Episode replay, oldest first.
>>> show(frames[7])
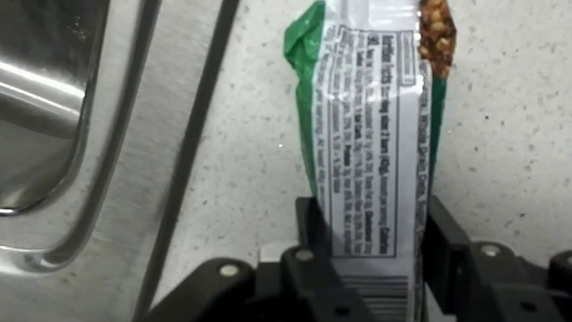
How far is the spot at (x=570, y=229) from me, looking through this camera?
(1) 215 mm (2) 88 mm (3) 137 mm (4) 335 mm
(1) 215 mm
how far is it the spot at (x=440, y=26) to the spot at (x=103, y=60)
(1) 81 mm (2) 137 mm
(2) 137 mm
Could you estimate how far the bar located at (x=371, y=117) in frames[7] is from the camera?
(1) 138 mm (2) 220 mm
(1) 138 mm
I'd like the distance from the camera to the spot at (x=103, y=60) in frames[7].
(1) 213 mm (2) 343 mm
(1) 213 mm
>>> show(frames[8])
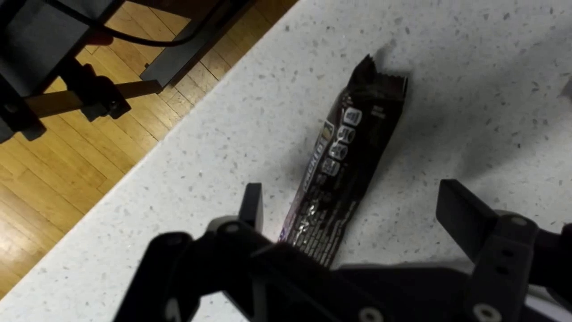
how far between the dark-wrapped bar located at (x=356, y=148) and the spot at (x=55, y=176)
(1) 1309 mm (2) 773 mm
(1) 1309 mm
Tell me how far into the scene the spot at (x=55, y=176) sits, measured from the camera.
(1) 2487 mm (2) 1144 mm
(2) 1144 mm
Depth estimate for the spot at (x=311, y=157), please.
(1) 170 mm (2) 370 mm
(1) 170 mm
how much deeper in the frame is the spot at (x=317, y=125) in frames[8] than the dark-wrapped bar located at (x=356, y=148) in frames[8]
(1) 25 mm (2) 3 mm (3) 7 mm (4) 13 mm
(1) 25 mm
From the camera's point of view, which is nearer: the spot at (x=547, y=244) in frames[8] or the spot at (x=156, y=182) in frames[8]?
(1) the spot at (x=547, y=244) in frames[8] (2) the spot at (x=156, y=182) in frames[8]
(1) the spot at (x=547, y=244) in frames[8]
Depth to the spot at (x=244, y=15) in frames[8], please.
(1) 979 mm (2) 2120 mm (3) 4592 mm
(1) 979 mm
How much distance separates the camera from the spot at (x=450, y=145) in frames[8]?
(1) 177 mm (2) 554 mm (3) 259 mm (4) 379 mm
(1) 177 mm
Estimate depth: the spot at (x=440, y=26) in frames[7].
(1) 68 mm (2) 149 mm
(2) 149 mm
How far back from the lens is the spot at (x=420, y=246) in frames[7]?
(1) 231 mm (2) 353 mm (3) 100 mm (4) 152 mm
(4) 152 mm
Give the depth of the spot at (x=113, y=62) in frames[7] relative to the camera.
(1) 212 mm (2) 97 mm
(1) 212 mm
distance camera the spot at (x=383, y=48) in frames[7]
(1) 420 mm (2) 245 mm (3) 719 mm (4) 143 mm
(4) 143 mm
